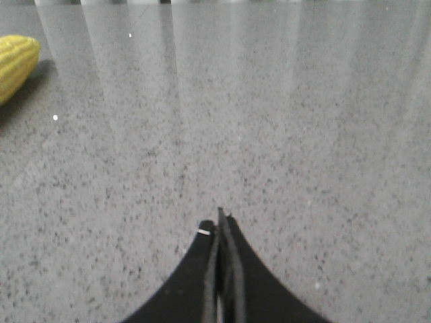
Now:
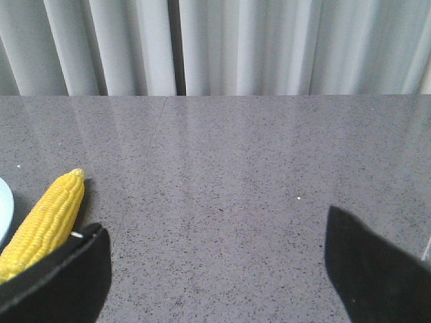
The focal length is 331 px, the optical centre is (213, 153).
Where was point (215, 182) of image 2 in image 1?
[204, 62]
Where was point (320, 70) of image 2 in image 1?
out of view
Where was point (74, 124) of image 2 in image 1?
[37, 23]
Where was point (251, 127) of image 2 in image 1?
[248, 24]
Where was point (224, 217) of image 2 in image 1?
[216, 87]
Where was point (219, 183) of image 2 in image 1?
[209, 63]
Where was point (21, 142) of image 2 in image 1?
out of view
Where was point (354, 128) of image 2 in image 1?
[369, 24]
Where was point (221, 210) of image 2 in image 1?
[212, 82]
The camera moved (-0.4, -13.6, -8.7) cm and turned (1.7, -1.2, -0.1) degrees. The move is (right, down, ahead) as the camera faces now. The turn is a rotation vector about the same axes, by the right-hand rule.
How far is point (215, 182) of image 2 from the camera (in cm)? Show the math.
In image 1: (204, 62)
Lens distortion: small
Without the rotation = (204, 62) rotated by (-1.7, 1.2, 0.1) degrees = (211, 73)
Shift in y = 73 - 182 = -109 px
Pixels from centre = 73 - 153 = -80 px
Depth = (focal length * move down - pixels from centre * move ahead) / shift = (331 * (-13.6) - (-80) * (-8.7)) / (-109) = (-4501.6 - 696) / (-109) = -5197.6 / (-109) = 47.7 cm
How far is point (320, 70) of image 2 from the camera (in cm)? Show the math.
In image 1: out of view, so can't triangulate
Depth ~ 71.9 cm
